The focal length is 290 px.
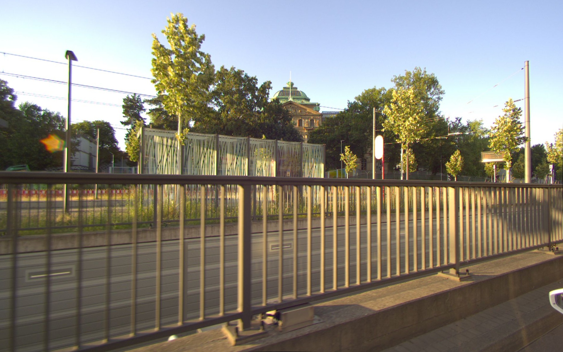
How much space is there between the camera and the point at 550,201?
4.53 metres

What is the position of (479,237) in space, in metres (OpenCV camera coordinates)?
(2.36, 0.69, 3.48)

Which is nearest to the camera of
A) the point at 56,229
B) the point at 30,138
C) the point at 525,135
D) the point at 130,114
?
the point at 56,229

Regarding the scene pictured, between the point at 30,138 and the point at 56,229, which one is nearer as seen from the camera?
the point at 56,229

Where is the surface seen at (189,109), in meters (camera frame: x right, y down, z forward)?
(-2.77, -1.94, 8.52)

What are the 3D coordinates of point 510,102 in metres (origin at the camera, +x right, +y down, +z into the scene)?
(14.19, -4.55, 18.02)

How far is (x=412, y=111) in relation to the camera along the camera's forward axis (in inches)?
533

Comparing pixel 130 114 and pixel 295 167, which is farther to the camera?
pixel 130 114

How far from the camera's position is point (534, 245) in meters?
4.46

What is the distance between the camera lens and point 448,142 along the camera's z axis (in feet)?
178

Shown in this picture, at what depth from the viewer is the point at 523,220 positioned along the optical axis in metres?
4.09

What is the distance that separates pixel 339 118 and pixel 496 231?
2369 inches

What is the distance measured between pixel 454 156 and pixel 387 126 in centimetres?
3299

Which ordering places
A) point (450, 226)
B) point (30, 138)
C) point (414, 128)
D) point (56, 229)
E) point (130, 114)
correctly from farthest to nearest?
1. point (130, 114)
2. point (30, 138)
3. point (414, 128)
4. point (56, 229)
5. point (450, 226)

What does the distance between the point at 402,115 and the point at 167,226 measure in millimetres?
11041

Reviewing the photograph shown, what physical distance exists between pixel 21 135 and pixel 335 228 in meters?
56.1

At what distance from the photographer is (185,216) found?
6.92 meters

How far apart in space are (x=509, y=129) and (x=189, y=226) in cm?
1996

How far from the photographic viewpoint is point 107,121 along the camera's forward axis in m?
76.0

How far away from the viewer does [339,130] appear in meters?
59.2

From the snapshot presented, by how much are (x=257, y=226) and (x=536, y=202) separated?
222 inches

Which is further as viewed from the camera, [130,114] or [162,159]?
[130,114]

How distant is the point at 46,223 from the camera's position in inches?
242
